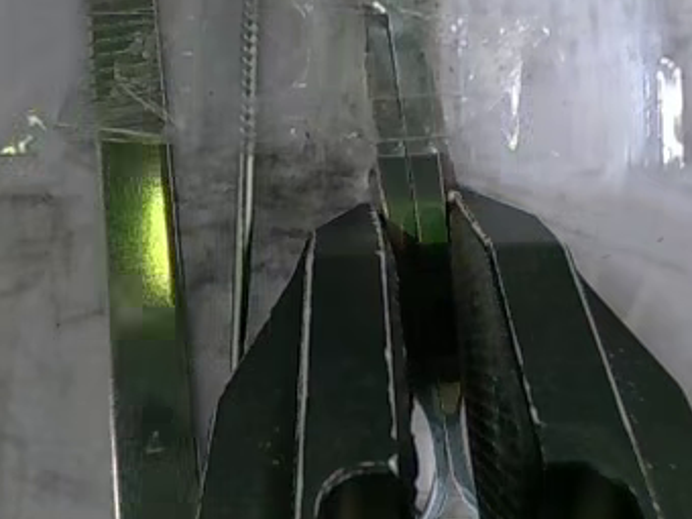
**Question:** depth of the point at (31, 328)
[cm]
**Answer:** 10.0 cm.

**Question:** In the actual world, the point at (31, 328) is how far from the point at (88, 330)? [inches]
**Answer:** approx 0.3 in

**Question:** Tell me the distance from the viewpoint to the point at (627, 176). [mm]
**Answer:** Maybe 103 mm.

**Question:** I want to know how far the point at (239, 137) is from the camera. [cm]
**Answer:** Its depth is about 10.2 cm.

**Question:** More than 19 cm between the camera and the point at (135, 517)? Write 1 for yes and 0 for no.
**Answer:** 0

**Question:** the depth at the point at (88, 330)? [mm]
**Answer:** Estimated at 101 mm.

